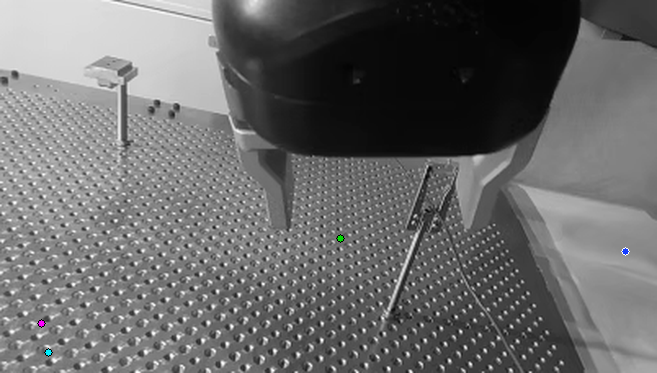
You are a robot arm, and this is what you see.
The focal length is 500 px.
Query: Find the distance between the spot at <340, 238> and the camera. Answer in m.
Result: 0.580 metres.
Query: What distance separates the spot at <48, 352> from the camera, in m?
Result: 0.372 metres.
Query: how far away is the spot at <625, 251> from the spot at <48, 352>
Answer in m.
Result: 0.733 metres.
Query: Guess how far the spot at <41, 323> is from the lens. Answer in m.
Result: 0.394 metres.
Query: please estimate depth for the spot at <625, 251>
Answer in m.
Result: 0.721 metres.
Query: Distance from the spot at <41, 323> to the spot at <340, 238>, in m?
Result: 0.307 metres.
